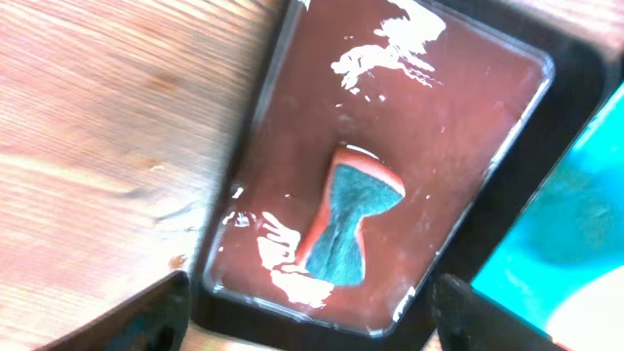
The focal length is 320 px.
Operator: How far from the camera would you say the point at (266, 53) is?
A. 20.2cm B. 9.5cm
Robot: A.
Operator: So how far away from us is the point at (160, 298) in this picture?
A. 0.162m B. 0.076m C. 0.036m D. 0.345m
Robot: B.
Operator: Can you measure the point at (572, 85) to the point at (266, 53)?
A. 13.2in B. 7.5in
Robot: B.
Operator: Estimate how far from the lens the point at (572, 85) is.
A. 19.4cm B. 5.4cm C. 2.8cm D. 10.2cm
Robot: A.
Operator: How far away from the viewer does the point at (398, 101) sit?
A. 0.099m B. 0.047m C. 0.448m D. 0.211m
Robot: D.
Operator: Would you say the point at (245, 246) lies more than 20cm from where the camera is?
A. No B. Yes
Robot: B.
